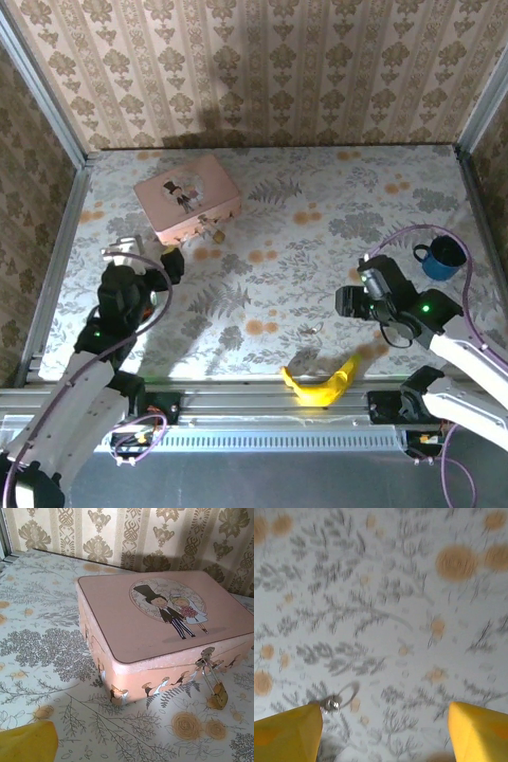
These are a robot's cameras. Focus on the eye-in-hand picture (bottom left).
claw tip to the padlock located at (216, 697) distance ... 23.9cm
